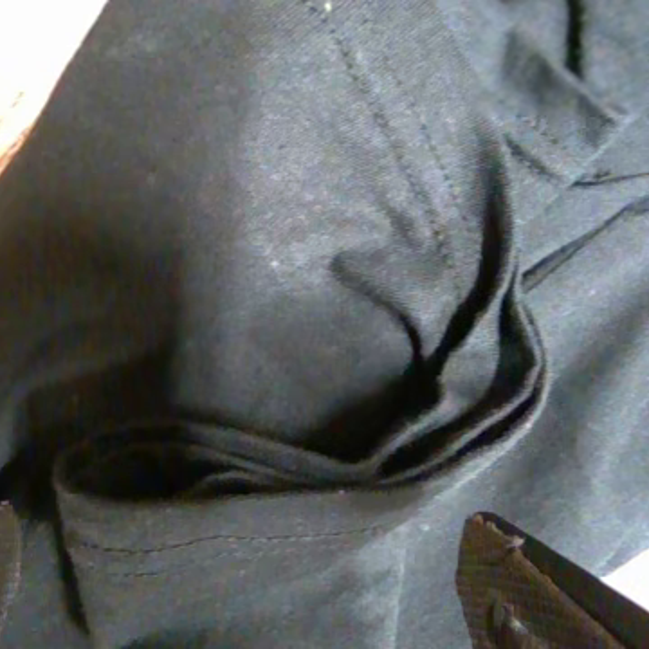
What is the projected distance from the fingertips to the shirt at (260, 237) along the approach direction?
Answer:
Roughly 5.7 centimeters.
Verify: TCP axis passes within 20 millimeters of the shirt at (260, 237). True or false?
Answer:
false
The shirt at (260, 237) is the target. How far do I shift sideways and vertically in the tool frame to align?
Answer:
Right by 0.5 centimeters; up by 3.2 centimeters.
